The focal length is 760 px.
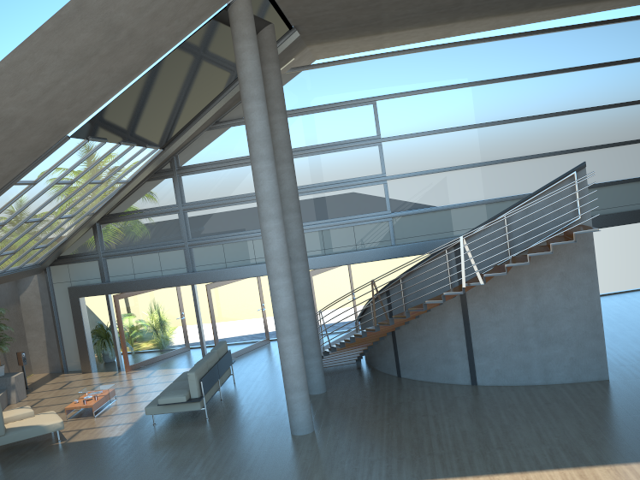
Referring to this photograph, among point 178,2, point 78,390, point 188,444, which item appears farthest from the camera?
point 78,390

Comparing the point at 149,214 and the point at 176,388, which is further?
the point at 149,214

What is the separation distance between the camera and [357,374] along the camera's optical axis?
15444 millimetres

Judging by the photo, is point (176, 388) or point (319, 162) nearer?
point (176, 388)

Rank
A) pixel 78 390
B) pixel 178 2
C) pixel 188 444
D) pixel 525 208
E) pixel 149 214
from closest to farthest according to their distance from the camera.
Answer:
pixel 178 2 → pixel 525 208 → pixel 188 444 → pixel 78 390 → pixel 149 214

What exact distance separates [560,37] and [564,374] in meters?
8.76

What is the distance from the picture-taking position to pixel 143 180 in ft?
61.0

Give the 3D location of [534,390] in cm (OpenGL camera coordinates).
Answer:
(356, -251, -1276)

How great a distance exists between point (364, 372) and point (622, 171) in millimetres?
8080

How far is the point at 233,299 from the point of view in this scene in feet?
61.9

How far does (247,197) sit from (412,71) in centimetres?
484

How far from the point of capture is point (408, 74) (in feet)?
58.5

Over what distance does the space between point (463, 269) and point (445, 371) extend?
105 inches

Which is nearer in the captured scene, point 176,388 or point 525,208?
point 525,208

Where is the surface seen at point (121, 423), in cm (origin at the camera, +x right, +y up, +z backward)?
(-374, -347, -1407)

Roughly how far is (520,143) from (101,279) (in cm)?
1086

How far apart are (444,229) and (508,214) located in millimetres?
6442

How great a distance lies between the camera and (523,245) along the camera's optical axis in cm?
1287

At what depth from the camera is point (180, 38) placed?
11.5m

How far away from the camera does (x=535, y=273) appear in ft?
42.2

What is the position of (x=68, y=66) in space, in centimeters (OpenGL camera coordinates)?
(-324, 224, -969)

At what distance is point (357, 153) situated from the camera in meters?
17.9

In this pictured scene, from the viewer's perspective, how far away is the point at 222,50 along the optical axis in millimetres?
13336
